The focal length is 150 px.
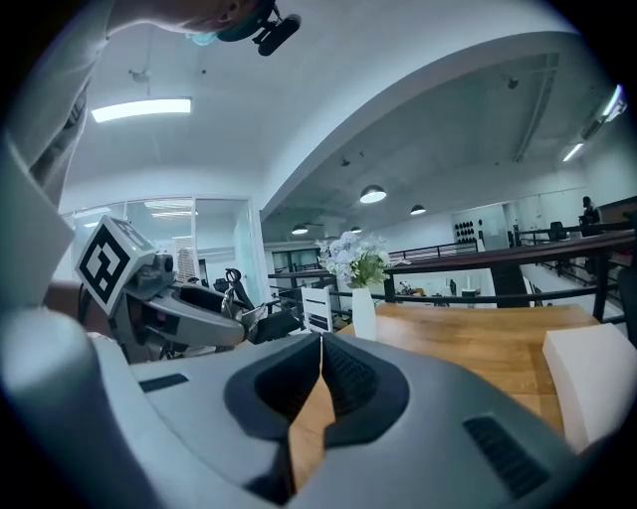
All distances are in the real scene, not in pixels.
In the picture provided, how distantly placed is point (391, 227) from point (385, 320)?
6311mm

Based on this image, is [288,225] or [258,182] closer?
[258,182]

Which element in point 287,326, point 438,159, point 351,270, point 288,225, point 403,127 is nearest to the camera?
point 351,270

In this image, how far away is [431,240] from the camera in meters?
5.08

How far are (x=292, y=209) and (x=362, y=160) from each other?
3147mm

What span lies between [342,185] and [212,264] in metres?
4.83

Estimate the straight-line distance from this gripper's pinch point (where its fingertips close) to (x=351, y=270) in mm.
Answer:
267

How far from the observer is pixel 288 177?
1690mm

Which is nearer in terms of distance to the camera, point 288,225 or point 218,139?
point 218,139

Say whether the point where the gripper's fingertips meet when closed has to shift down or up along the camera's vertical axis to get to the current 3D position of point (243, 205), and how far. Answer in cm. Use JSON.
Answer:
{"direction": "up", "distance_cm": 105.0}

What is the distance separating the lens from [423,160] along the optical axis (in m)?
3.31

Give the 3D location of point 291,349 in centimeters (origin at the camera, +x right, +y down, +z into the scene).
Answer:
(-1.8, 5.4, 8.0)

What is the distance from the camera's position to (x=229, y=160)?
2.16 meters

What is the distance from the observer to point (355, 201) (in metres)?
5.57

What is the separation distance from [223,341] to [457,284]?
6636 mm

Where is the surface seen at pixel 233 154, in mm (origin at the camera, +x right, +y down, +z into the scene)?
(-1637, -1907, 2198)

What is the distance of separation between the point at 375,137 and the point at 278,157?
7.047 feet

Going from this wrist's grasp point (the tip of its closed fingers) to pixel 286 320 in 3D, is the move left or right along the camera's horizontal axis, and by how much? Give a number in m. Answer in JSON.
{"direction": "left", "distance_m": 0.402}

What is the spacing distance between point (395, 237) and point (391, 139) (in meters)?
4.13

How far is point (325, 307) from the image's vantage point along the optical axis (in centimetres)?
115.7

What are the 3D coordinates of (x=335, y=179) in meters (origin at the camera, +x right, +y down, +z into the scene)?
(0.384, -2.243, 3.971)

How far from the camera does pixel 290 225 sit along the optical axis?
18.171ft

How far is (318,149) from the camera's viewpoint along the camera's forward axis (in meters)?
1.27

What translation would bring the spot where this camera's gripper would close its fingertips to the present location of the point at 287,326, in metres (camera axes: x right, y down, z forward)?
(-0.388, 0.716, 1.464)

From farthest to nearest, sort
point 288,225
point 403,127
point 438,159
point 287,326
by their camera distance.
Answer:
point 288,225 → point 438,159 → point 403,127 → point 287,326

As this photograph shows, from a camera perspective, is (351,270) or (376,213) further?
(376,213)

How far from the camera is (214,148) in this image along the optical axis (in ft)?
6.52
